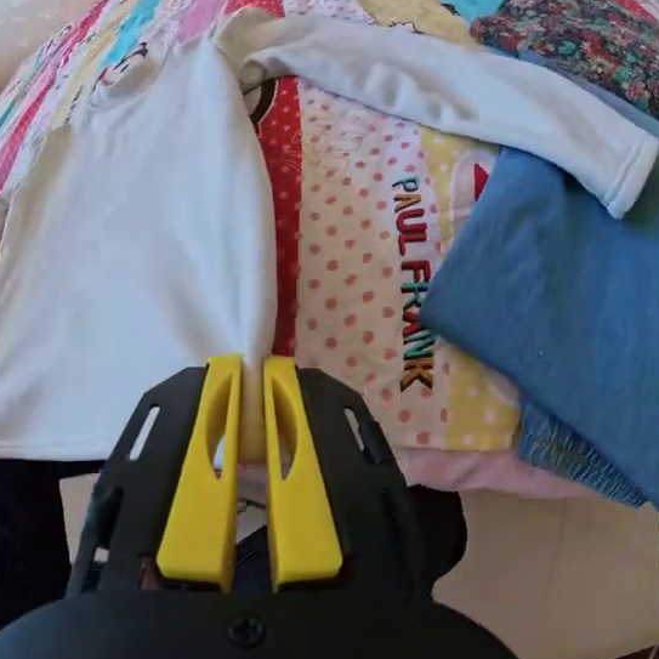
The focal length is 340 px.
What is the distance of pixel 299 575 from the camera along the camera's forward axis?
0.177 feet

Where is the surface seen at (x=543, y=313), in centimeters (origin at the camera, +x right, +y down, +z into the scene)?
(13.8, -1.3, 20.2)

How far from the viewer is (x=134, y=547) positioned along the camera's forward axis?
0.163 ft

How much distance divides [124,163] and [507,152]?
43.7cm

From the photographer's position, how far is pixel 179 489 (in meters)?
0.064

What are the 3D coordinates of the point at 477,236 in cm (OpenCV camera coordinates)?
(10.5, -6.5, 22.9)

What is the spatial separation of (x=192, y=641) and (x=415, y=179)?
12.58 inches

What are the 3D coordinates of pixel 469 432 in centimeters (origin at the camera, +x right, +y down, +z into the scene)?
(9.8, 6.7, 22.1)

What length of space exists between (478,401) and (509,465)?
0.053 metres

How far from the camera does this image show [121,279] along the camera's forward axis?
1.008 ft

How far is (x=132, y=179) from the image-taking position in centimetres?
35.5

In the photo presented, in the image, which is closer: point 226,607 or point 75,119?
point 226,607

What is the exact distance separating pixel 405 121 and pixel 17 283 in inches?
21.86

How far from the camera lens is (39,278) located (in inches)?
13.97

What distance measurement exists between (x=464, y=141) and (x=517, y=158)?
0.063m

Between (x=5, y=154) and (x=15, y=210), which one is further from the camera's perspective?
(x=5, y=154)

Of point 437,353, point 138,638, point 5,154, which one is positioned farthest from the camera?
point 5,154

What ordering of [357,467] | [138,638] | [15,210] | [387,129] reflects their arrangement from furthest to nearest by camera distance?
[15,210], [387,129], [357,467], [138,638]

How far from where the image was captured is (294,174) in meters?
0.311

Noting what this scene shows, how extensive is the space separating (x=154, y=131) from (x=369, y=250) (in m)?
0.331

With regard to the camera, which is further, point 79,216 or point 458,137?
point 79,216

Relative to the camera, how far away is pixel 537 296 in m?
0.207

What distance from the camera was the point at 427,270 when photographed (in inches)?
10.10
